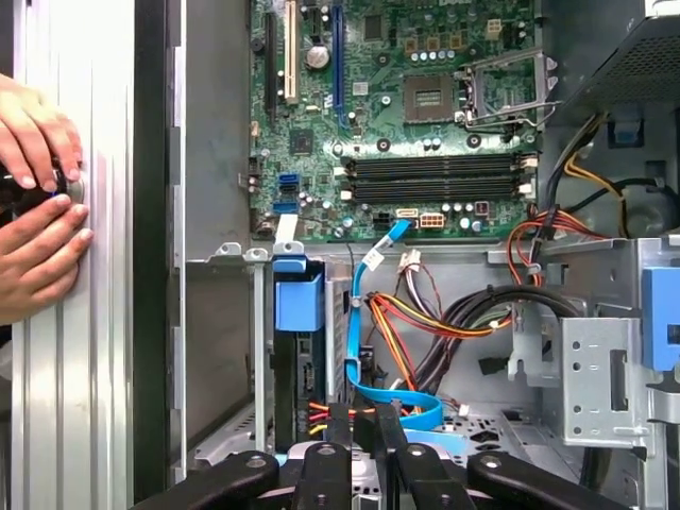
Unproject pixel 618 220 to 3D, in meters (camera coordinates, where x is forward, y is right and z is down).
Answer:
(0.304, 0.204, -0.029)

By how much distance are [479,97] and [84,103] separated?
0.387 m

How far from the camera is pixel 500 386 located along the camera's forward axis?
1.162 feet

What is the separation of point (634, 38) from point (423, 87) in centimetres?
16.3

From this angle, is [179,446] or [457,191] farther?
[457,191]

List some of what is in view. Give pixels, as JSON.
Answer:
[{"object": "blue flat cable", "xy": [354, 328]}]

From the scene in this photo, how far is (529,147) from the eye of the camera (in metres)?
0.338

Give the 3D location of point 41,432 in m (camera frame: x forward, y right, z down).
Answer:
(0.427, -0.306, 0.177)

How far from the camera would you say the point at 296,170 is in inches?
14.58

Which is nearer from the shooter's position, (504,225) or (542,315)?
(542,315)

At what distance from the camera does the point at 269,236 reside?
1.221ft

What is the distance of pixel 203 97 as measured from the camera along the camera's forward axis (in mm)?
302

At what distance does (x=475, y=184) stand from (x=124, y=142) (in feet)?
1.119

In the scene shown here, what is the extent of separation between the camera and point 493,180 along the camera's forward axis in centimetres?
33.8

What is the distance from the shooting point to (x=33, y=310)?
0.417 m

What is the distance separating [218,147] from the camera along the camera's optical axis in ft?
1.060

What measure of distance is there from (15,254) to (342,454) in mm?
417

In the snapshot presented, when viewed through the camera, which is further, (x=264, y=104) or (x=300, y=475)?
(x=264, y=104)
